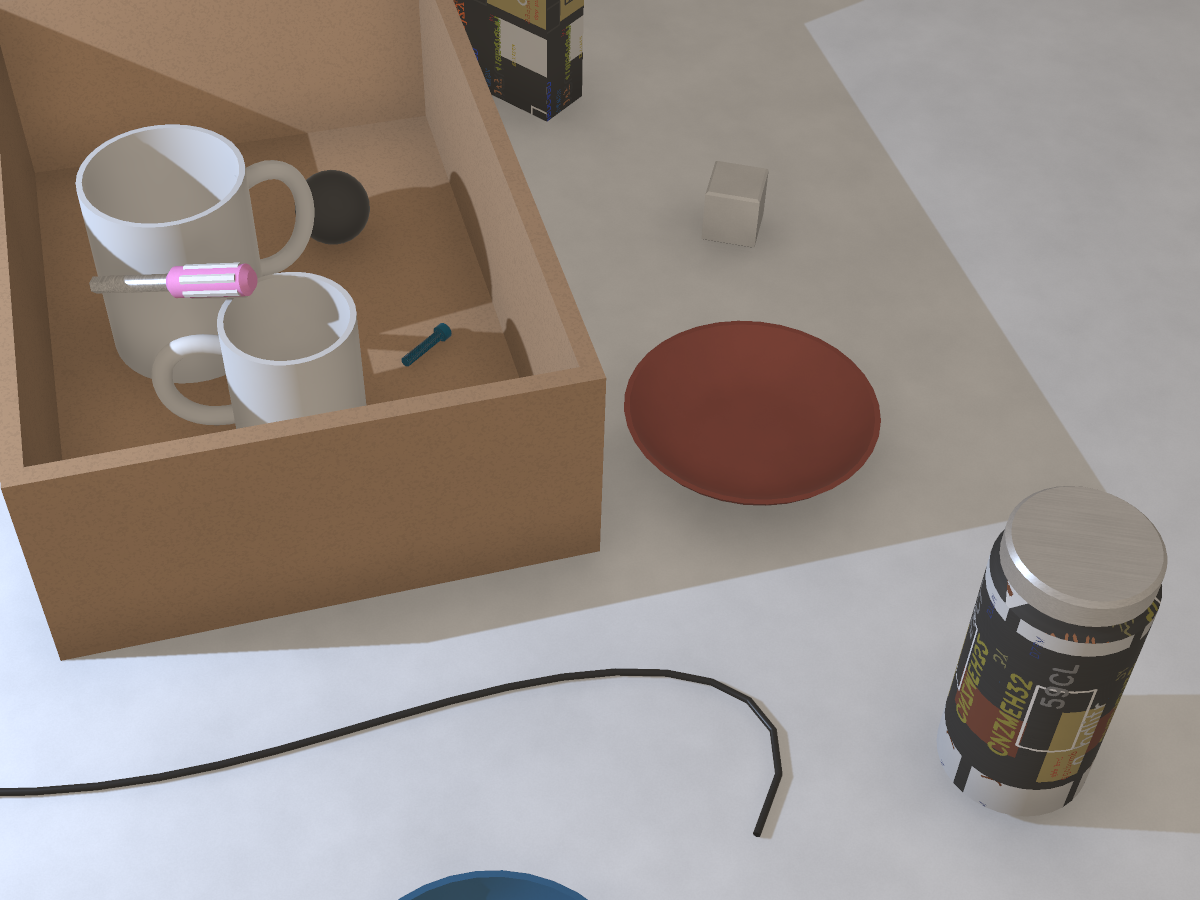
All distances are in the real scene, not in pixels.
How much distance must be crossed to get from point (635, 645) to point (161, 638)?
0.729ft

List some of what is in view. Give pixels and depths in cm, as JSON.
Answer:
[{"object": "jar", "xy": [1050, 648], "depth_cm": 65.8}]

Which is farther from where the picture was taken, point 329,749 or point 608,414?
point 608,414

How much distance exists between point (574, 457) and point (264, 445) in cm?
14.5

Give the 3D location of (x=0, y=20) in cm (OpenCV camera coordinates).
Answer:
(-33.6, -24.1, 95.8)

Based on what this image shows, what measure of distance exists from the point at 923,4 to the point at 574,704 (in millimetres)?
636

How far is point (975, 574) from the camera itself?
841 millimetres

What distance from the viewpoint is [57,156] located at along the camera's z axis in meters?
1.030

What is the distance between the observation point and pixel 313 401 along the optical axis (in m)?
0.827

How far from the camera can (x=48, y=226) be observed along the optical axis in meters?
1.000

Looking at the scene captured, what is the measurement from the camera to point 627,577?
83.4 cm

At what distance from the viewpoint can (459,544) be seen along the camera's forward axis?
2.664 ft

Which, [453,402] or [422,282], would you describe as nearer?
[453,402]

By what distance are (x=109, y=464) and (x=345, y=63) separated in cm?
40.7

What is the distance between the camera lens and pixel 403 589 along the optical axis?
82.4 cm

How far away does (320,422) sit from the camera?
735 mm

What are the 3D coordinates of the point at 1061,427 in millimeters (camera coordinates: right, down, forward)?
(246, -12, 912)

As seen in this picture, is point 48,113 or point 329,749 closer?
point 329,749
